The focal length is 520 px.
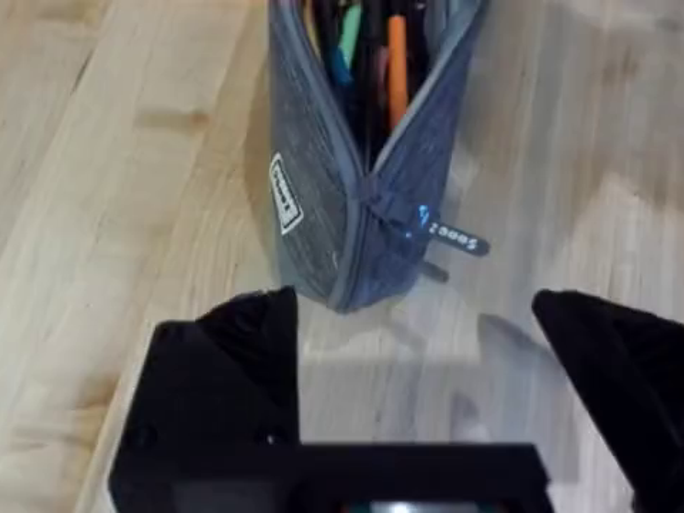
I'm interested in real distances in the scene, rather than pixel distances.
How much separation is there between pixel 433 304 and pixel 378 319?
3.2cm

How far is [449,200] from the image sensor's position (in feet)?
1.018

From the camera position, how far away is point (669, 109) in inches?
13.18

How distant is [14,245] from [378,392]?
0.732 feet

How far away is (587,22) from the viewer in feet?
1.150

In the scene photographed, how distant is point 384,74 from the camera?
290 mm

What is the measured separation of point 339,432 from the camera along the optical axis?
0.882 feet

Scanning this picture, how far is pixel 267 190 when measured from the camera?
0.306 metres

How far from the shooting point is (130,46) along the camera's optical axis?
1.081 ft

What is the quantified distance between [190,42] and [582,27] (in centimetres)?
25.3

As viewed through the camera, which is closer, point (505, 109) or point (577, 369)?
point (577, 369)

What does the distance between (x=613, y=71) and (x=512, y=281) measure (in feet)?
0.509

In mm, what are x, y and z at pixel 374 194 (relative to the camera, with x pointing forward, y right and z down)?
(212, 13, -25)

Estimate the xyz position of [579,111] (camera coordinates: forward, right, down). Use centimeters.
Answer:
(33.2, 14.4, -8.8)

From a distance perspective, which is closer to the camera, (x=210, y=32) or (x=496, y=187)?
(x=496, y=187)

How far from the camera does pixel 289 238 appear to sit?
0.857ft

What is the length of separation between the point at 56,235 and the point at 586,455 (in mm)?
311

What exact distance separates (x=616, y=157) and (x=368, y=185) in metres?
0.191

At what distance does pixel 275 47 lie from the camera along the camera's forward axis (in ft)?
0.751

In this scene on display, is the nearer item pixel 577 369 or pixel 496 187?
pixel 577 369

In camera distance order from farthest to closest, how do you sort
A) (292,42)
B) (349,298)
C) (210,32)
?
1. (210,32)
2. (349,298)
3. (292,42)

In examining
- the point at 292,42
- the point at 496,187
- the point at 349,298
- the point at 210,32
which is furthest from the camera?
the point at 210,32

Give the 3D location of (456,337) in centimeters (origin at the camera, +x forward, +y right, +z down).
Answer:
(28.7, 6.2, 4.4)
